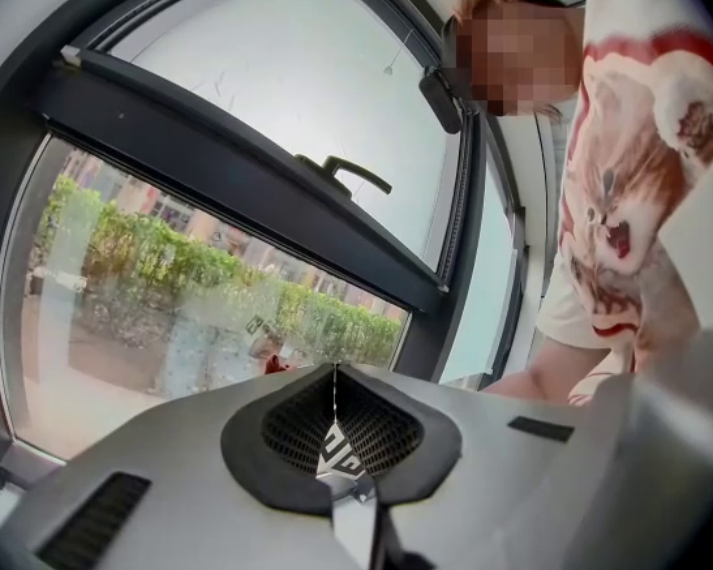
> what is distance of the point at (386, 175) to the camera
(in centimeters)
40.4
> how far away is the point at (347, 285) from the point at (386, 175)
(in centimeters)
26.1
> What's the camera depth reading for the point at (468, 145) in centimeters?
56.0
